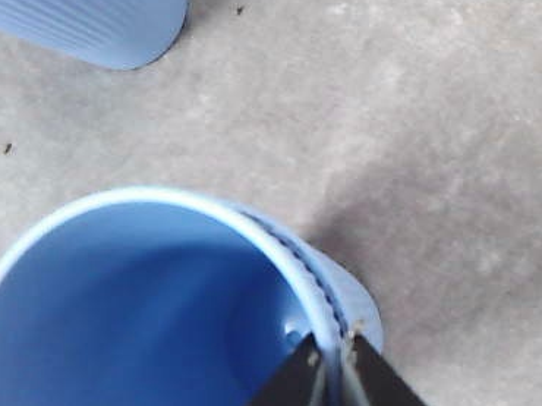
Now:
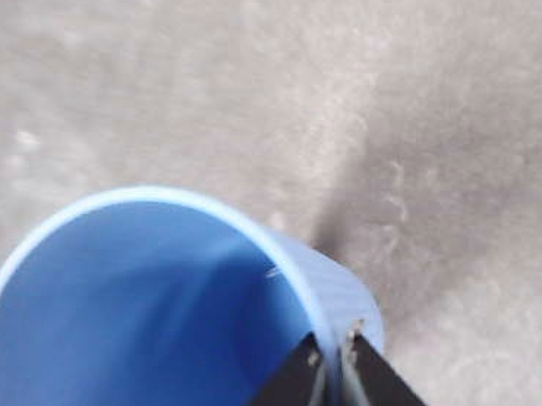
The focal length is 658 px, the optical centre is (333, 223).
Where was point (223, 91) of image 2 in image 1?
out of view
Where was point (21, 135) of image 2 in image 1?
out of view
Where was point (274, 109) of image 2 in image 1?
out of view
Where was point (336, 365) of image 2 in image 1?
on the gripper
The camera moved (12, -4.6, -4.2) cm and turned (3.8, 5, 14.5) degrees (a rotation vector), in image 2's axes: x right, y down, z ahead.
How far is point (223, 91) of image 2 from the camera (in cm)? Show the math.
In image 1: out of view, so can't triangulate
Depth by eye ~ 29.1 cm
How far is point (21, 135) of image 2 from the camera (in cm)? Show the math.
In image 1: out of view, so can't triangulate
Depth by eye ~ 30.8 cm
